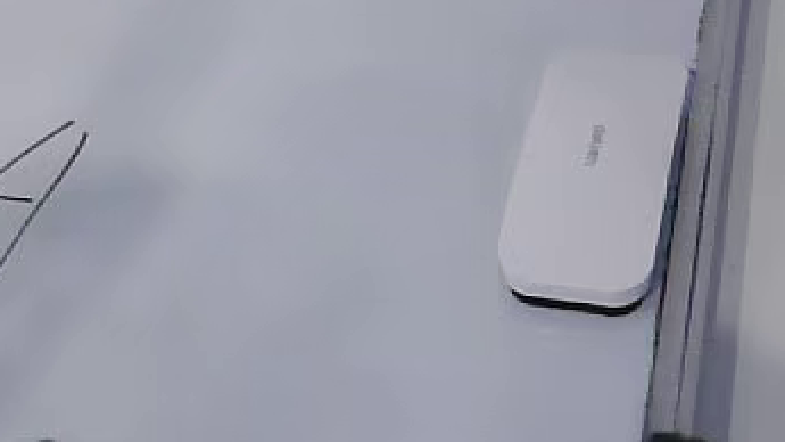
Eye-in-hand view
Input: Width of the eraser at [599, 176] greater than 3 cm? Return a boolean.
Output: True
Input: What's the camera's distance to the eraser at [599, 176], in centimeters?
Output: I'd estimate 45.0 cm.
